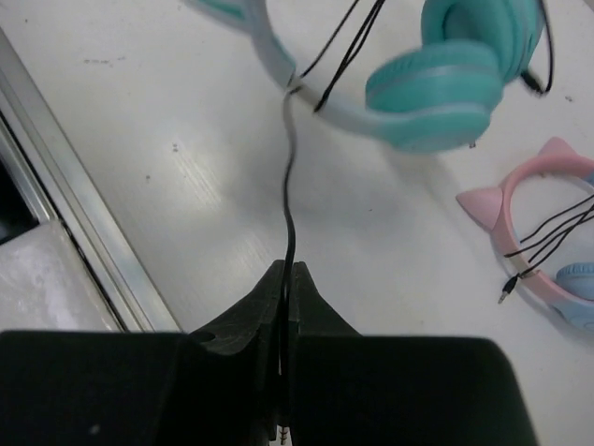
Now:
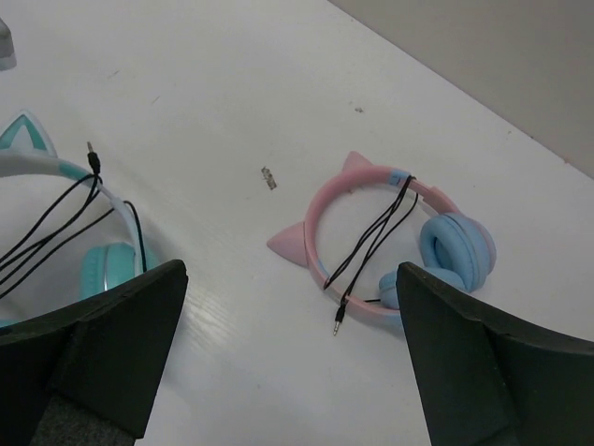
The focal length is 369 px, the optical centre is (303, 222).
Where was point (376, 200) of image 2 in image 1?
[564, 191]
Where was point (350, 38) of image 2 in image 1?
[577, 22]
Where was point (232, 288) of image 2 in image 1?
[417, 225]
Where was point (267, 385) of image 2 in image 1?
[429, 325]
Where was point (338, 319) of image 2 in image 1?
[506, 290]
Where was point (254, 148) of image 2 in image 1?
hidden
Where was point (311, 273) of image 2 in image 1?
[493, 237]
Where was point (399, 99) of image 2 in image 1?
out of view
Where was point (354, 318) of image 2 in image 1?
[521, 294]
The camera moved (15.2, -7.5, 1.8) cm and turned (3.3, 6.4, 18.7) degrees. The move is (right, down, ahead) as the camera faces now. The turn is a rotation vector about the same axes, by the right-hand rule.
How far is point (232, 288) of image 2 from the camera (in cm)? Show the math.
Same point in image 1: (417, 225)
Lens distortion: small
Corrected for the turn = (417, 225) rotated by (-3.3, -6.4, -18.7) degrees = (372, 216)
Shift in x = 372 − 232 = 140 px
Pixels from centre = 372 − 303 = 69 px
Depth = (focal length × move right − pixels from centre × move ahead) ÷ shift = (369 × 15.2 − 69 × 1.8) ÷ 140 = (5608.8 − 124.2) ÷ 140 = 5484.6 ÷ 140 = 39.2 cm
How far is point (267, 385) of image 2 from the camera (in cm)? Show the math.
Same point in image 1: (429, 325)
Lens distortion: small
Corrected for the turn = (429, 325) rotated by (-3.3, -6.4, -18.7) degrees = (415, 305)
Shift in x = 415 − 267 = 148 px
Pixels from centre = 415 − 303 = 112 px
Depth = (focal length × move right − pixels from centre × move ahead) ÷ shift = (369 × 15.2 − 112 × 1.8) ÷ 148 = (5608.8 − 201.6) ÷ 148 = 5407.2 ÷ 148 = 36.5 cm
